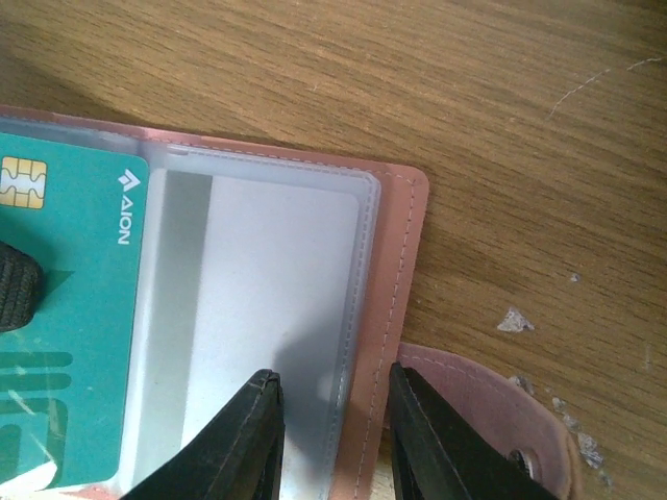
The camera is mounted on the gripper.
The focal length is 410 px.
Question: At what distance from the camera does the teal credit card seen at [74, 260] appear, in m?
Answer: 0.096 meters

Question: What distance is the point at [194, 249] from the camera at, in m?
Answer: 0.099 meters

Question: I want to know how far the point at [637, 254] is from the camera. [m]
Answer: 0.089 meters

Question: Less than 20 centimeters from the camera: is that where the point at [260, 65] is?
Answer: yes

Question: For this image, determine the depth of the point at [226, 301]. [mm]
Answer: 99 millimeters

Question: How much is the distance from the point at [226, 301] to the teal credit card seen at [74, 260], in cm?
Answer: 3.7 centimeters

